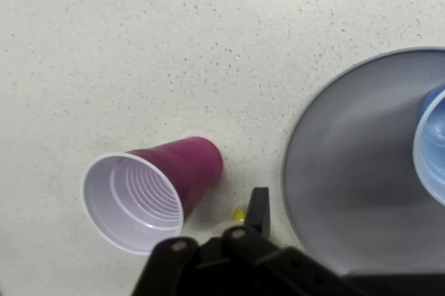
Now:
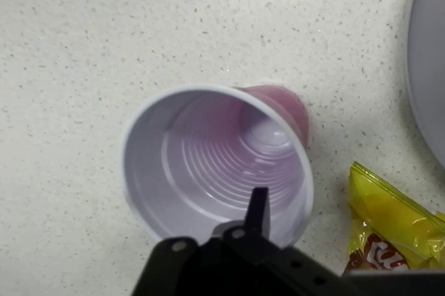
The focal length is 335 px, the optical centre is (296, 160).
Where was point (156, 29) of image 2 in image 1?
[140, 76]
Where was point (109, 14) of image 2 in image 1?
[111, 55]
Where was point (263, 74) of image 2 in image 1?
[201, 129]
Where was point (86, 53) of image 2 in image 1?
[87, 71]
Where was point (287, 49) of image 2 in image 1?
[221, 121]
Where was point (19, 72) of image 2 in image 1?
[35, 64]
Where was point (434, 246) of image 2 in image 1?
hidden
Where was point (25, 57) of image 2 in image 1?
[43, 57]
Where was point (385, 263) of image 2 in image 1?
hidden
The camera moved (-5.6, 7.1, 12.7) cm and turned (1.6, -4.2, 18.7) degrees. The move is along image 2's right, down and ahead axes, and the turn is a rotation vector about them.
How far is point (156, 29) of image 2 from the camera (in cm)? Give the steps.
Match in image 1: (140, 76)
Lens distortion: small
Without the rotation = (140, 76) rotated by (-1.6, 4.2, -18.7) degrees = (153, 137)
Disparity in y = 137 - 29 = 108 px
Pixels from centre = 137 - 160 = -23 px
Depth = (focal length * move down - pixels from centre * move ahead) / disparity = (335 * 7.1 - (-23) * 12.7) / 108 = (2378.5 - (-292.1)) / 108 = 2670.6 / 108 = 24.7 cm
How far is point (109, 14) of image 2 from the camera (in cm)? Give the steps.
Match in image 1: (111, 55)
Lens distortion: small
Without the rotation = (111, 55) rotated by (-1.6, 4.2, -18.7) degrees = (121, 127)
Disparity in y = 127 - 14 = 113 px
Pixels from centre = 127 - 160 = -33 px
Depth = (focal length * move down - pixels from centre * move ahead) / disparity = (335 * 7.1 - (-33) * 12.7) / 113 = (2378.5 - (-419.1)) / 113 = 2797.6 / 113 = 24.8 cm
